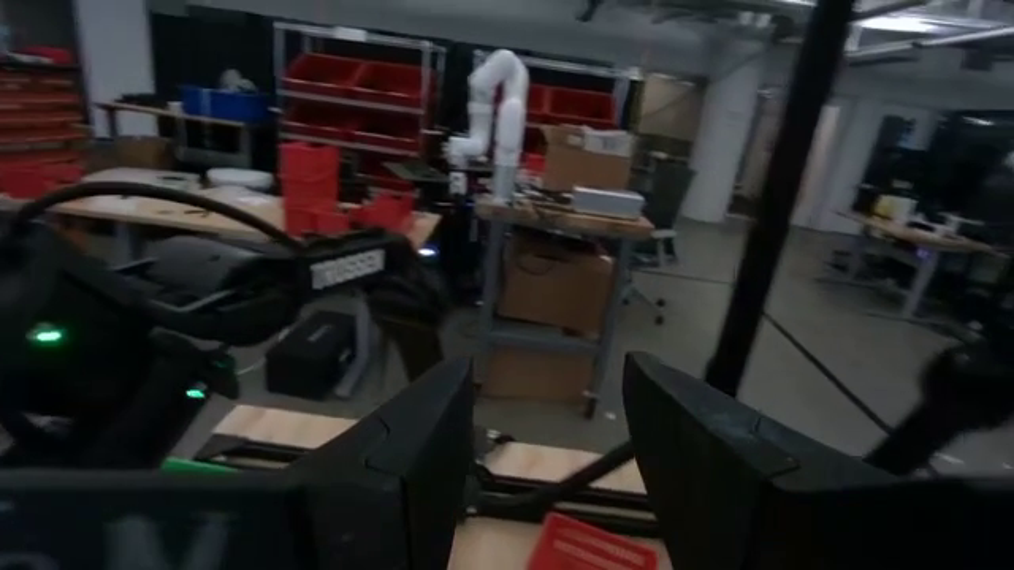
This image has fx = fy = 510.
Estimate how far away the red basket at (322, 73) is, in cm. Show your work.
True span ≈ 56.6 cm
Opposite edges: (287, 70), (356, 79)
Span in the image = √((356 - 287)² + (79 - 70)²) = 70 px
Depth = focal length · true span / span in the image = 510 · 56.6 / 70 = 412.4 cm
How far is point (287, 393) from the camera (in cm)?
242.4
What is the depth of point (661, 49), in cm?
530.8
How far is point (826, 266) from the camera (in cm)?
581.9
